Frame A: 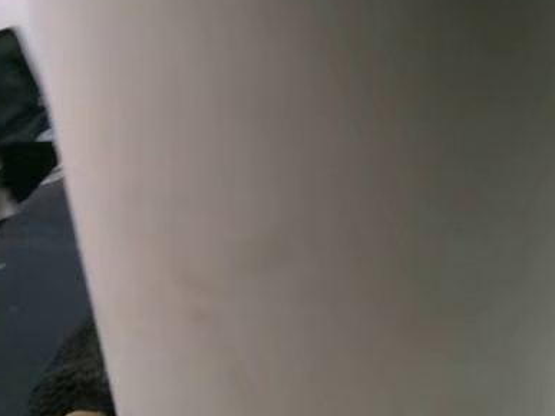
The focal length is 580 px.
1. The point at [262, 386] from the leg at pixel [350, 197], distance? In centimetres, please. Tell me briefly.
My estimate is 2.0 cm.
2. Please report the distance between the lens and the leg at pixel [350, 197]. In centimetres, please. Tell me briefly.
Roughly 4.3 cm.
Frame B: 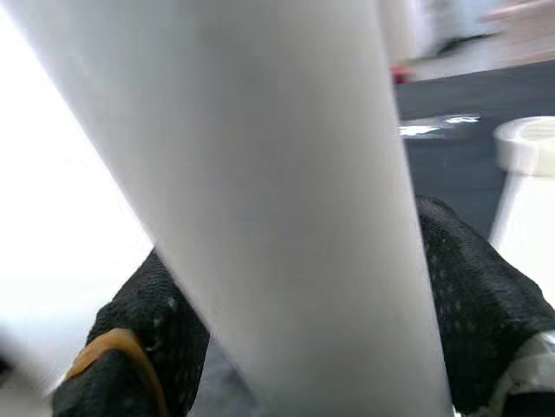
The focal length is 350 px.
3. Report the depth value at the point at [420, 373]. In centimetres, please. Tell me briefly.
6.1 cm, roughly.
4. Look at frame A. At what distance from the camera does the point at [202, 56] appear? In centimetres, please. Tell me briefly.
The camera is 4.0 cm from the point at [202, 56].
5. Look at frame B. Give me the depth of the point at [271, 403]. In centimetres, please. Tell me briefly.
I'd estimate 6.3 cm.
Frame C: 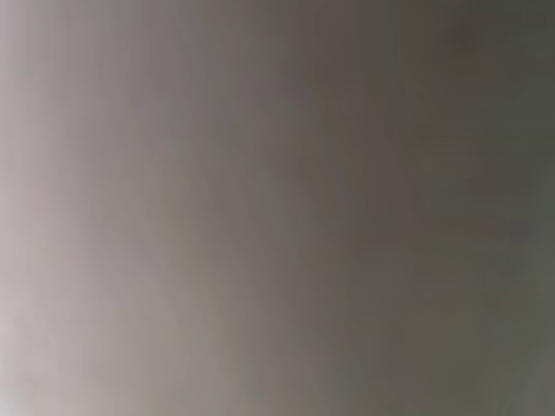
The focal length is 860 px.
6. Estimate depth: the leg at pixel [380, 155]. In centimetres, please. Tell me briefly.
Maybe 4.4 cm.
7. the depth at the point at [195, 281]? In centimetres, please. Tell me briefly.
4.8 cm from the camera.
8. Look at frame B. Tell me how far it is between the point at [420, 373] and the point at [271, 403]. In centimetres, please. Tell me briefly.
About 2.7 cm.
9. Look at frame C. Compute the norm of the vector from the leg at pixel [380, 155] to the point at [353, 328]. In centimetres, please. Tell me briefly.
That's roughly 1.1 cm.
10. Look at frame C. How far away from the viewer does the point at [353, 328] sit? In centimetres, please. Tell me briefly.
That's 4.9 cm.
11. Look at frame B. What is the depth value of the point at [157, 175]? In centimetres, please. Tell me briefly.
Maybe 5.4 cm.
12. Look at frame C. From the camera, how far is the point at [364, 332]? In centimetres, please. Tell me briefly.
About 4.9 cm.
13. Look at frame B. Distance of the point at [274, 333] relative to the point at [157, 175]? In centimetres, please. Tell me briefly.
Around 3.1 cm.
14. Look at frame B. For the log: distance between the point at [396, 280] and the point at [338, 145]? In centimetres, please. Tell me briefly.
approx 2.3 cm
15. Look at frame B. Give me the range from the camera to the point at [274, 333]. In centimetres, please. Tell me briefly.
It's roughly 5.5 cm from the lens.
